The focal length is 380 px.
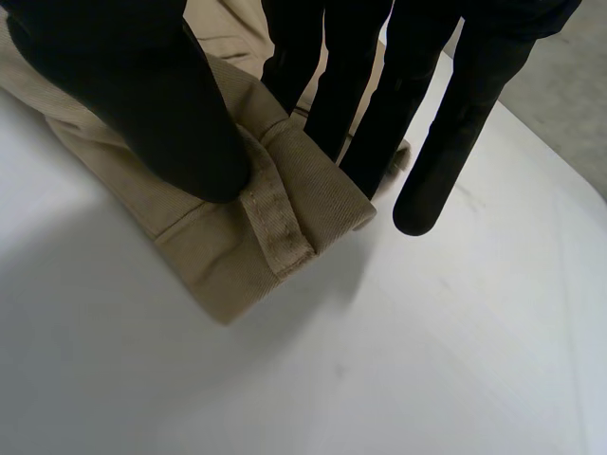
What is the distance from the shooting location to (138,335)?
11.2 cm

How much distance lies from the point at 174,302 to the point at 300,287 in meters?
0.052

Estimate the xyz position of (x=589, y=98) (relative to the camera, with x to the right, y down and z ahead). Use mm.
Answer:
(421, -184, 538)

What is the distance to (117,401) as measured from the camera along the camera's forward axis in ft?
0.326

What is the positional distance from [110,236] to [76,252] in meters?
0.012

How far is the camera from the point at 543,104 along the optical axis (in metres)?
0.568

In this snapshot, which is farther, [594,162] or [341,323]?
[594,162]

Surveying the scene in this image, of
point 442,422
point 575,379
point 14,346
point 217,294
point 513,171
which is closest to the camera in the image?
point 14,346

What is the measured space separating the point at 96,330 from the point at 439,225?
8.06 inches

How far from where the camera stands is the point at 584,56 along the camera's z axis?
519 millimetres

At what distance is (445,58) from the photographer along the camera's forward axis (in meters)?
0.563

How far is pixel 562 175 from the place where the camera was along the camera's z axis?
1.693ft

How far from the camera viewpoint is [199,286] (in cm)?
12.8

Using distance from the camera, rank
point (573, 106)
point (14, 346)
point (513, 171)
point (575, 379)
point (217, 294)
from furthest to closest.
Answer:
1. point (573, 106)
2. point (513, 171)
3. point (575, 379)
4. point (217, 294)
5. point (14, 346)

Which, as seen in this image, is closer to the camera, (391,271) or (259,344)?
(259,344)

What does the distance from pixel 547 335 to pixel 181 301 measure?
0.229m

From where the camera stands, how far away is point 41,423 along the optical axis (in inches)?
3.52

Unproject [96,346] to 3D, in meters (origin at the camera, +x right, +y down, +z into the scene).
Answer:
(-0.057, 0.034, 0.104)

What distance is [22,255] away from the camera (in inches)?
4.22

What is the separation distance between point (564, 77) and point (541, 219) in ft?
1.055

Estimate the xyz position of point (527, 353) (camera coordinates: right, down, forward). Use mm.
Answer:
(130, 73, 211)

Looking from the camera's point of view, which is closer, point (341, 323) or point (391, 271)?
point (341, 323)

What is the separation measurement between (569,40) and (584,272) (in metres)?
0.372
